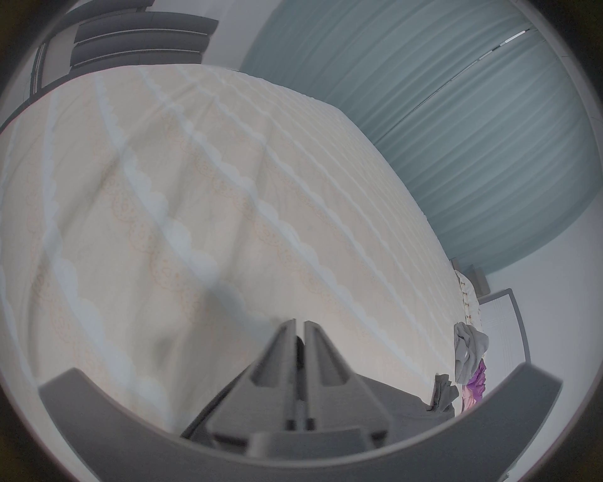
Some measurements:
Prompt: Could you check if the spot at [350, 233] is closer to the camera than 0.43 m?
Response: Yep

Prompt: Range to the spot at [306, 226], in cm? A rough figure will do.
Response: Approx. 17 cm

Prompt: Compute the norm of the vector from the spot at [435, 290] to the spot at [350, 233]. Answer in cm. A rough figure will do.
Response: Approx. 42 cm

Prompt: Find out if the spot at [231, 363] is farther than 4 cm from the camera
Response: Yep

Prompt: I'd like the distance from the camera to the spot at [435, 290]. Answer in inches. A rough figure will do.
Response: Approx. 16 in

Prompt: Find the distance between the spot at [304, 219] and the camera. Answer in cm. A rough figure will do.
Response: Approx. 18 cm

